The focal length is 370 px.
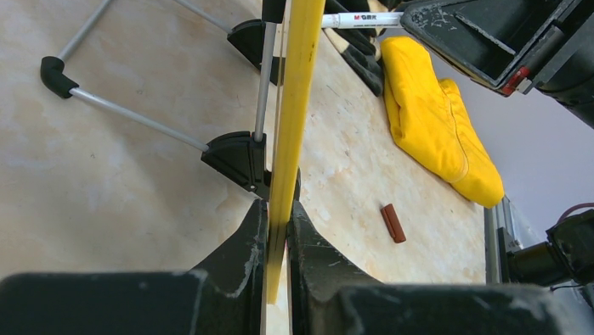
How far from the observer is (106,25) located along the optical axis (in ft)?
0.797

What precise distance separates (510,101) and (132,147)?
31.85 inches

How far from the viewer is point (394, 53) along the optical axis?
618 mm

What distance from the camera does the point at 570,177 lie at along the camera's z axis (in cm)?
80.8

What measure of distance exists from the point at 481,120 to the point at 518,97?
0.272ft

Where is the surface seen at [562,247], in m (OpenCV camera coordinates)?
(0.373, 0.112, 0.533)

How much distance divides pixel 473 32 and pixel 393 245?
21.2 cm

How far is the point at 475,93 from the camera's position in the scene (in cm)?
81.1

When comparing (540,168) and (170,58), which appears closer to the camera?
(170,58)

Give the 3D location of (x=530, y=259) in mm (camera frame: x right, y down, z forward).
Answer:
(345, 137, 559)

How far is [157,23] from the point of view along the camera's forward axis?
28.3 centimetres

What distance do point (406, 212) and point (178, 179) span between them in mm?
299

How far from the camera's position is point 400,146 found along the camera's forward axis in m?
0.533

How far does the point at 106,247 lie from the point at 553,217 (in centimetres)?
95.5

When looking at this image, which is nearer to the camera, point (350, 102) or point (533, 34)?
point (533, 34)

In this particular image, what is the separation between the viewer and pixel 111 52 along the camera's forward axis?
0.768 ft

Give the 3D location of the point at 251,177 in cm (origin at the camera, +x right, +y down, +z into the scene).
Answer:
(-3.0, 0.7, 23.9)

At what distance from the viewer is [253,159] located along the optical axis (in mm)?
229

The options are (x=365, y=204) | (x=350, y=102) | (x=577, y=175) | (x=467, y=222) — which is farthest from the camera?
(x=577, y=175)

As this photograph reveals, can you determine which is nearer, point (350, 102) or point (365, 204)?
point (365, 204)

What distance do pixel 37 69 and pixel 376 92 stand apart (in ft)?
1.573

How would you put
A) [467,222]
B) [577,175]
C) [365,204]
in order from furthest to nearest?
1. [577,175]
2. [467,222]
3. [365,204]

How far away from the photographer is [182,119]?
0.250 metres
